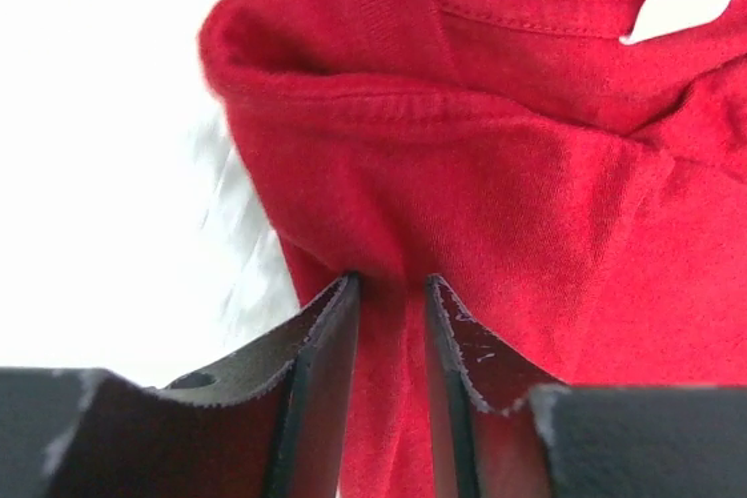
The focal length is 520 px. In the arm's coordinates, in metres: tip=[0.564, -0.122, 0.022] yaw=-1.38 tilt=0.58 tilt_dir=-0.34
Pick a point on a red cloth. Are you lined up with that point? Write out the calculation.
Red cloth: at (442, 107)
Going straight down, the gripper lands at: (388, 285)
Error right in the picture ≈ 0.011 m
Error up in the picture ≈ 0.051 m
Picture right, in the arm's axes = (cos(yaw), sin(yaw)) = (cos(-1.38), sin(-1.38)) = (0.190, -0.982)
Picture up, in the arm's axes = (-sin(yaw), cos(yaw)) = (0.982, 0.190)
Move = error right × picture right + error up × picture up = 0.011 × (0.190, -0.982) + 0.051 × (0.982, 0.190) = (0.052, -0.001) m
Target = tip + move = (0.564, -0.122) + (0.052, -0.001) = (0.616, -0.123) m
Length of the move = √(0.052² + (-0.001)²) = 0.052 m
Lined up (within 0.02 m)? 0.052 ≥ 0.02, so no
